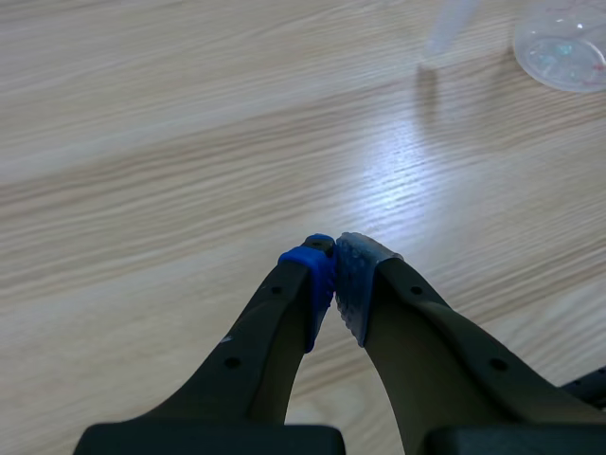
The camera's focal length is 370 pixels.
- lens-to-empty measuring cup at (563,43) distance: 271 millimetres
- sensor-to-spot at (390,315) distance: 89 millimetres
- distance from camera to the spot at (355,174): 219 millimetres
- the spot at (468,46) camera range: 271 millimetres
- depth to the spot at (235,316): 182 millimetres
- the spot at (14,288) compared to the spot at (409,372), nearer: the spot at (409,372)
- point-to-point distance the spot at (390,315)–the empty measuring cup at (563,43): 296 millimetres
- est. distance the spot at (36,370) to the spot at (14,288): 45 millimetres
